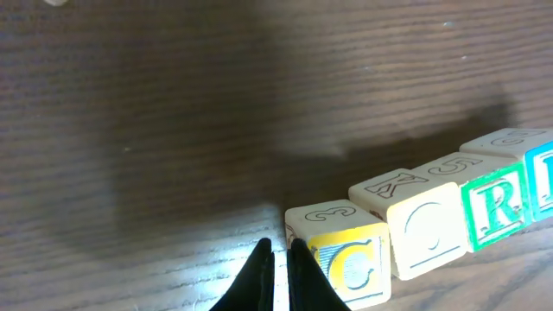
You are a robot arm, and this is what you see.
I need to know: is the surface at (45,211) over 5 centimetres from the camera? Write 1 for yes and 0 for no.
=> 1
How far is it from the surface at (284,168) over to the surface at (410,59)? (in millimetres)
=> 74 millimetres
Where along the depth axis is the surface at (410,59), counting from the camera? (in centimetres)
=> 12.4 centimetres
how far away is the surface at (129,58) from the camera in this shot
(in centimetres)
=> 10.0 centimetres
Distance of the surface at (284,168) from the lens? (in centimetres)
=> 11.7 centimetres
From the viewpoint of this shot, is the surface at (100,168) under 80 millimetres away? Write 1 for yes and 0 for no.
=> 0
